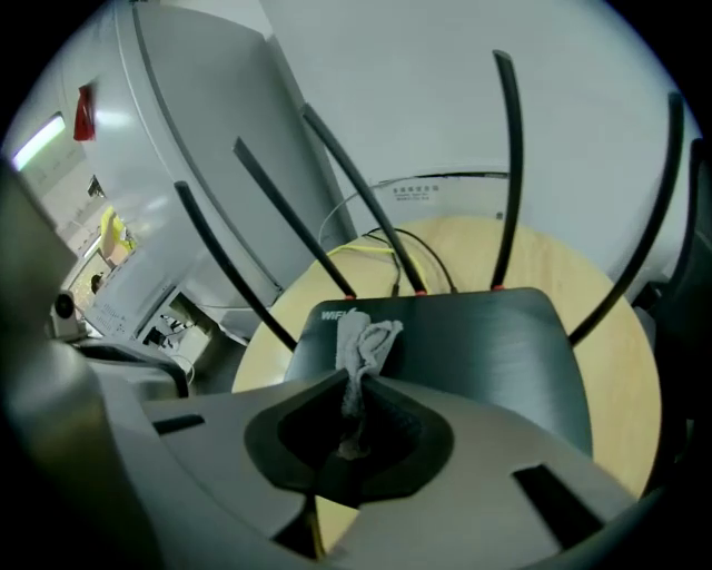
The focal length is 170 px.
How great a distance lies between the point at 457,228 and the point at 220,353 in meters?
0.924

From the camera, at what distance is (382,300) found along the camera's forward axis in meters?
0.170

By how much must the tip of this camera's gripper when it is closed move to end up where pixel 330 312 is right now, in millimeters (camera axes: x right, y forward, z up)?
(-20, 75, 20)

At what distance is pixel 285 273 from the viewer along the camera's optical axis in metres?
0.408

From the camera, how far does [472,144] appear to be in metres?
0.236

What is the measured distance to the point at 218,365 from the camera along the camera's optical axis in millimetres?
529

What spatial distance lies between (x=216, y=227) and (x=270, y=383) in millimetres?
268

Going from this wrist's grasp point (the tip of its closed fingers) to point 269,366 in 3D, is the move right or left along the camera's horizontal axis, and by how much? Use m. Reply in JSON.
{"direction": "left", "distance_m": 0.113}

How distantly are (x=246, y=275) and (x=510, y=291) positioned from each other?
1.306 ft

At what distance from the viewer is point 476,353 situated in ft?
0.342

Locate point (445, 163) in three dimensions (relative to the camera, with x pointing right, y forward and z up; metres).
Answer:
(0.190, 0.286, 0.251)

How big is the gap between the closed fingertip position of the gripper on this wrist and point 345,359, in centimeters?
0.3

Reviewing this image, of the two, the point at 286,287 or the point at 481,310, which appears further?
the point at 286,287

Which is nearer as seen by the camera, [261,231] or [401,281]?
[401,281]

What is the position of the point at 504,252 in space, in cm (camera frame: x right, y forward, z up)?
(13.1, 11.8, 2.6)

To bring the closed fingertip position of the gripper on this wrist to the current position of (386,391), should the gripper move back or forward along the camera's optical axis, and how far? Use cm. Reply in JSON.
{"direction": "back", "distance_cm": 2.3}

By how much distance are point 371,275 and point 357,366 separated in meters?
0.182

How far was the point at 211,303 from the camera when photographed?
0.438m

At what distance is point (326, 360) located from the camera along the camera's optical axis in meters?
0.142

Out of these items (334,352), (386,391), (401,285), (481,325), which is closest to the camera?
(386,391)

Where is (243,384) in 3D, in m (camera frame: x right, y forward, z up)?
(-0.162, 0.194, -0.148)

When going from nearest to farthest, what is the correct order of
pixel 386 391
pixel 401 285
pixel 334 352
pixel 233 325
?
pixel 386 391
pixel 334 352
pixel 401 285
pixel 233 325

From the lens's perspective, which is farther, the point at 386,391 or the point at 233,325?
the point at 233,325

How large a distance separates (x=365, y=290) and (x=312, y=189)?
0.497 meters

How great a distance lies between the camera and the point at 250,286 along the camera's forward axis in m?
0.303

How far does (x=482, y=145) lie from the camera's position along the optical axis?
0.228 metres

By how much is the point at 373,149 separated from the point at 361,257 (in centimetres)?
25.7
